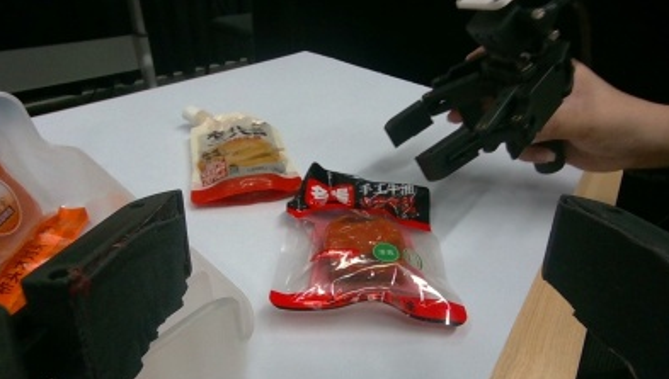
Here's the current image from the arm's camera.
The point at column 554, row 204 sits 34 cm from the camera.
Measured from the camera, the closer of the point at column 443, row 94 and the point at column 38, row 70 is the point at column 443, row 94.
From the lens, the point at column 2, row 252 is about 20 cm away.
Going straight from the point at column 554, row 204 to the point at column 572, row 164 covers 5 cm.
